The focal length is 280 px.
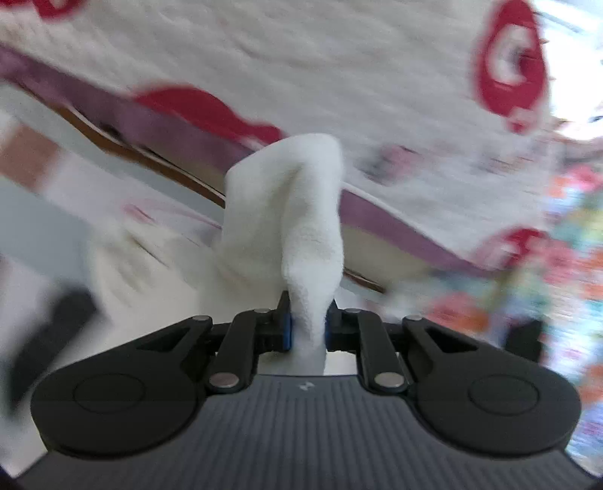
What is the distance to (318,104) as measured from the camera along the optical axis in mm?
281

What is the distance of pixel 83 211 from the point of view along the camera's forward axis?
191 mm

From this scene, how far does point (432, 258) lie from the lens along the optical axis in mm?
541

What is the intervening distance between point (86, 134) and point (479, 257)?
751 mm

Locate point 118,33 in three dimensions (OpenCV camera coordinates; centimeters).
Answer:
(-17.7, -19.4, 16.8)

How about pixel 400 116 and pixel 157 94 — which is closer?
pixel 157 94

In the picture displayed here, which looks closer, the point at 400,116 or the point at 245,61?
the point at 245,61

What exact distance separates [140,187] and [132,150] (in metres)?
0.051

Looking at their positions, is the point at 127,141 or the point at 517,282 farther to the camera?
the point at 517,282

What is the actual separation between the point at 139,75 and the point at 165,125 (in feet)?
0.215

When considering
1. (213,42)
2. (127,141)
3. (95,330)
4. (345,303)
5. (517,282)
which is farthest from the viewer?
(517,282)

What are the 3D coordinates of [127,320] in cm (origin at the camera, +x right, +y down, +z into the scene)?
(-14.1, 6.7, 18.4)

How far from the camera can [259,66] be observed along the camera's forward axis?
0.237 metres

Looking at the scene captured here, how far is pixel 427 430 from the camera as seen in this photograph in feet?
0.147

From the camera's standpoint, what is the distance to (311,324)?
0.106 metres

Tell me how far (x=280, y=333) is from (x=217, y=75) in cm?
25.1

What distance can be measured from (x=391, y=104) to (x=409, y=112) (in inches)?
1.20

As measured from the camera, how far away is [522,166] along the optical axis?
0.413m

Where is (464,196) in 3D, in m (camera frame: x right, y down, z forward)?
(0.285, -0.072, 0.437)

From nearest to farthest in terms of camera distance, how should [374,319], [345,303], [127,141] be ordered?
1. [374,319]
2. [127,141]
3. [345,303]

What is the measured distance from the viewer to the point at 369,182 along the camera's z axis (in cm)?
38.0

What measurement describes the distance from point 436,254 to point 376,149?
0.304m

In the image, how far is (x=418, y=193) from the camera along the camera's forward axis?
1.357 ft
